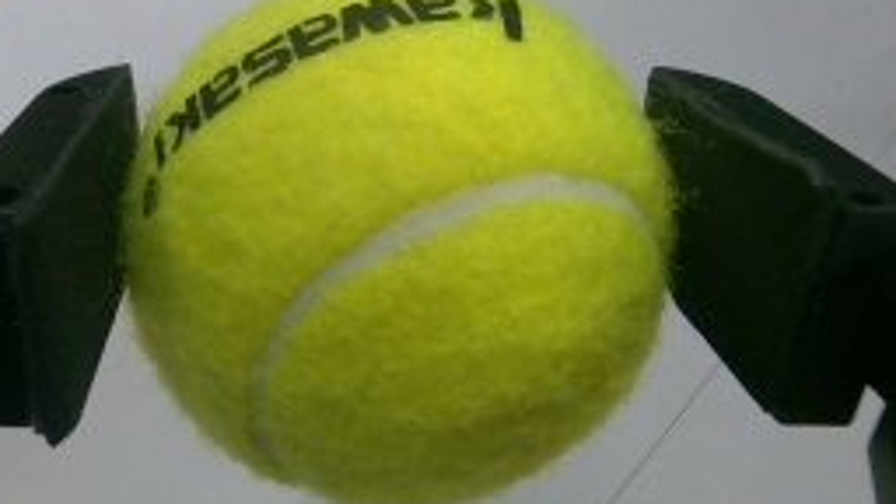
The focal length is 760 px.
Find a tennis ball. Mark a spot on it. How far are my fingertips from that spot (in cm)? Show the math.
Where the fingertips would meet: at (372, 152), depth ≈ 10.8 cm
Tennis ball: at (397, 197), depth ≈ 7.7 cm
Forward = object depth − fingertip depth = 7.7 − 10.8 = -3.1 cm
Right of the fingertips ≈ 0.1 cm
Down from the fingertips ≈ 0.6 cm
Total distance = √(forward² + right² + down²) = √((-3.1)² + 0.1² + 0.6²) = 3.2 cm
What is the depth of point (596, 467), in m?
0.231
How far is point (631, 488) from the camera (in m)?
0.229
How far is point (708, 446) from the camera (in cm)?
23.9
